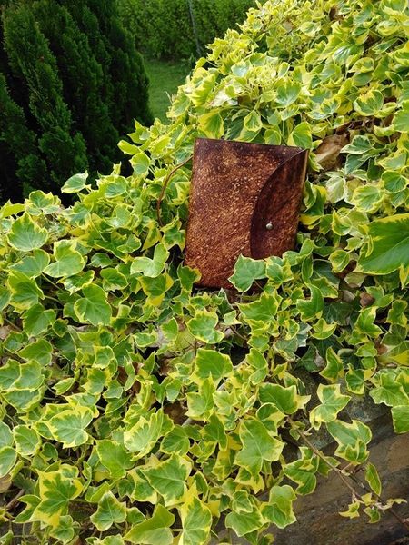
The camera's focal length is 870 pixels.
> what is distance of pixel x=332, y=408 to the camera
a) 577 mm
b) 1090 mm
b) 1090 mm
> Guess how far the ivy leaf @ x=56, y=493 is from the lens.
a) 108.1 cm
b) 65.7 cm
a) 108.1 cm
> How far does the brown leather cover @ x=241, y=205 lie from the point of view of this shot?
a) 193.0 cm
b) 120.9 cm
b) 120.9 cm
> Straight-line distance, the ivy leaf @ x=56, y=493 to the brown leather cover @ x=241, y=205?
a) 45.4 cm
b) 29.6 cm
a) 45.4 cm
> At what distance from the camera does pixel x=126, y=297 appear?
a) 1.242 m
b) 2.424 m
a) 1.242 m
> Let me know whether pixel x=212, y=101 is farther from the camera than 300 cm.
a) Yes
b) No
b) No
